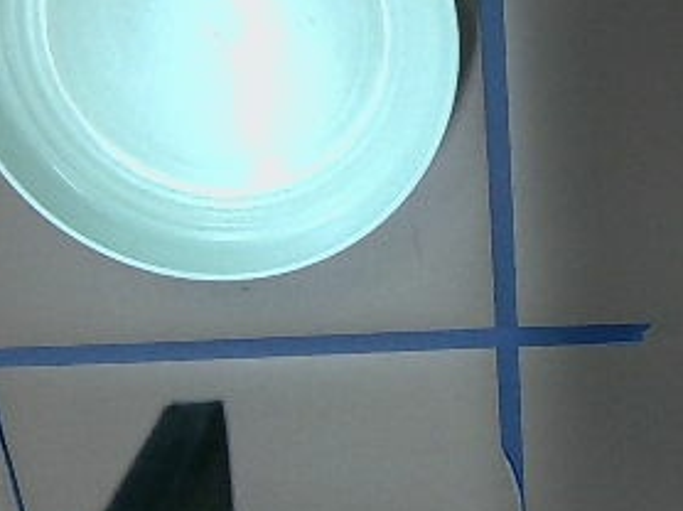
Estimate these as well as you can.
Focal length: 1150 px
Between the surface at 345,232 and the surface at 158,455, the object deeper in the scene is the surface at 345,232.
Relative to the camera, the surface at 581,87 sits at a depth of 17.9 inches.
The image puts the surface at 249,38 at a depth of 18.1 inches.
In camera coordinates, the surface at 232,146 has a depth of 18.8 inches.
From the lens, the surface at 411,401 is about 20.7 inches away.
